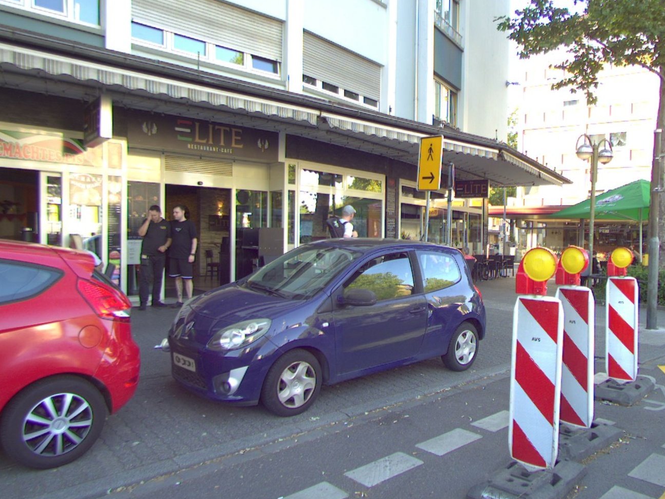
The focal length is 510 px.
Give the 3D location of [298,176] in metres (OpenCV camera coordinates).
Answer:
(-0.72, -1.53, 11.29)

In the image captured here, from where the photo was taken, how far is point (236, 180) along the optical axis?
11234 millimetres

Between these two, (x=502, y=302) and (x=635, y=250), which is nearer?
(x=502, y=302)

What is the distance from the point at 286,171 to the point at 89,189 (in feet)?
12.6

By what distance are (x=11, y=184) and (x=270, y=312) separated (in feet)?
39.0

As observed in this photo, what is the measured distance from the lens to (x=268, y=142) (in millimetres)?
10825

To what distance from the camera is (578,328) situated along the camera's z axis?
8331mm

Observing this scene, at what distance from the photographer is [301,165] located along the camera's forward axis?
11354 mm

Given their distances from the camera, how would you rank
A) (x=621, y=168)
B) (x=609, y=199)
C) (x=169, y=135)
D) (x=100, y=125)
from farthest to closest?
(x=621, y=168), (x=609, y=199), (x=169, y=135), (x=100, y=125)

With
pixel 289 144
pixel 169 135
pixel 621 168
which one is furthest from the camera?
pixel 621 168

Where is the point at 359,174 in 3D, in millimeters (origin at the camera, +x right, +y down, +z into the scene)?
(697, -1830, 12852)

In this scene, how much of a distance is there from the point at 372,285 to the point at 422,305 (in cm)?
149

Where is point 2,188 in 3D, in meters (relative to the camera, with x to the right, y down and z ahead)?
(-7.96, -1.44, 13.20)

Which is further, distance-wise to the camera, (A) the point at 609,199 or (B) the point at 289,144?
(A) the point at 609,199

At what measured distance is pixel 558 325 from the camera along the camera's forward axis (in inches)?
335

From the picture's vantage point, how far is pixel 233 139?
34.0 feet

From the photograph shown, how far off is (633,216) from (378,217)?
10242mm

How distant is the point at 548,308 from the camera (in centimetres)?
1036

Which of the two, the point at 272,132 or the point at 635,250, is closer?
the point at 272,132

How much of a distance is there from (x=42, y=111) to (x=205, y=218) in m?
8.36

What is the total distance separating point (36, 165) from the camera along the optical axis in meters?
8.49

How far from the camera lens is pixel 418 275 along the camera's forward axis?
17.7 ft

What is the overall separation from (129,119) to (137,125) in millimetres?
149
